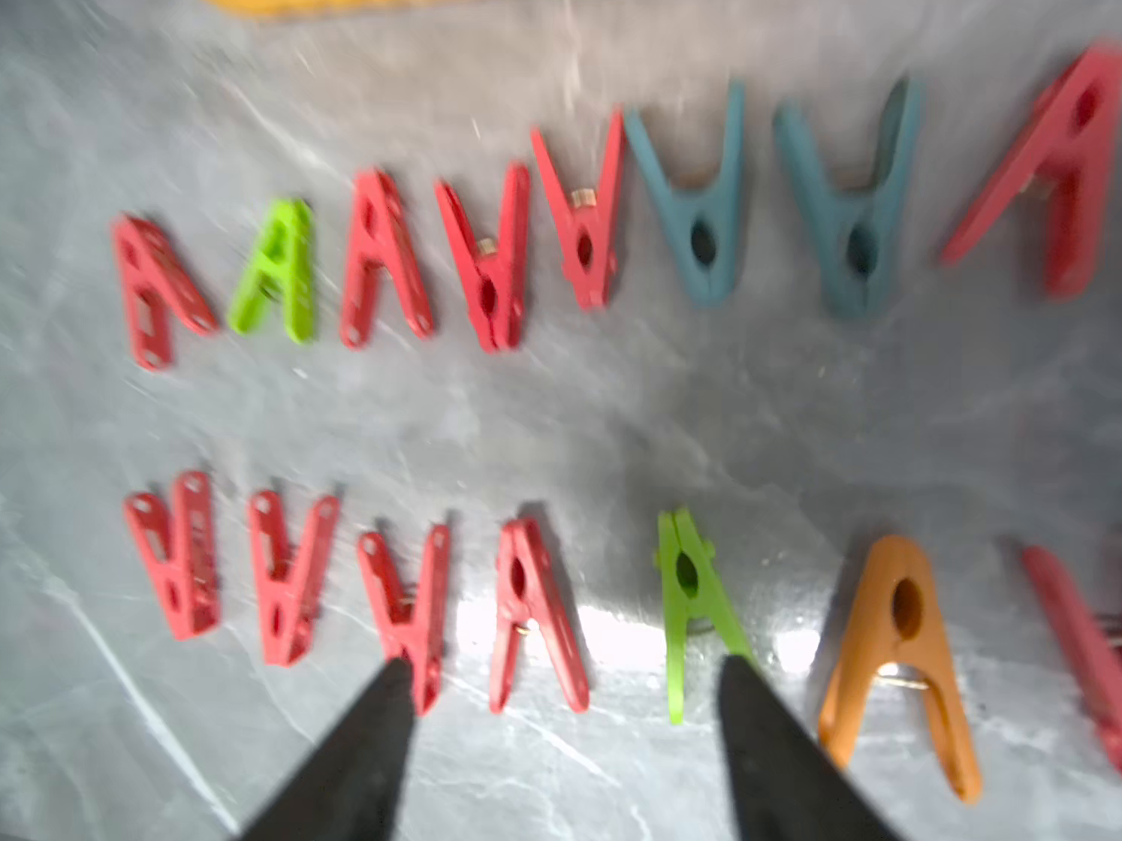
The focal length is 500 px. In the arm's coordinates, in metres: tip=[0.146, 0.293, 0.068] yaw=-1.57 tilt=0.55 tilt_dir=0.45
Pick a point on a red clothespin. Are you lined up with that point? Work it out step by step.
Red clothespin: at (1063, 152)
Spot straight below the gripper: (605, 577)
Offset right in the picture ≈ 0.112 m
Offset up in the picture ≈ 0.108 m
Picture right, in the arm's axes = (cos(yaw), sin(yaw)) = (cos(-1.57), sin(-1.57)) = (0.001, -1.000)
Picture up, in the arm's axes = (-sin(yaw), cos(yaw)) = (1.000, 0.001)
Move = offset right × picture right + offset up × picture up = 0.112 × (0.001, -1.000) + 0.108 × (1.000, 0.001) = (0.108, -0.112) m
Goal = tip + move = (0.146, 0.293) + (0.108, -0.112) = (0.254, 0.181) m
Length of the move = √(0.108² + (-0.112)²) = 0.156 m
Lined up (within 0.02 m)? 0.156 ≥ 0.02, so no
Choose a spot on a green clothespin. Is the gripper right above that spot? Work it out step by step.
Green clothespin: at (697, 597)
Spot straight below the gripper: (605, 577)
Offset right in the picture ≈ 0.027 m
Offset up in the picture ≈ 0.000 m
Picture right, in the arm's axes = (cos(yaw), sin(yaw)) = (cos(-1.57), sin(-1.57)) = (0.001, -1.000)
Picture up, in the arm's axes = (-sin(yaw), cos(yaw)) = (1.000, 0.001)
Move = offset right × picture right + offset up × picture up = 0.027 × (0.001, -1.000) + 0.000 × (1.000, 0.001) = (0.000, -0.027) m
Goal = tip + move = (0.146, 0.293) + (0.000, -0.027) = (0.146, 0.266) m
Length of the move = √(0.000² + (-0.027)²) = 0.027 m
Lined up (within 0.02 m)? 0.027 ≥ 0.02, so no
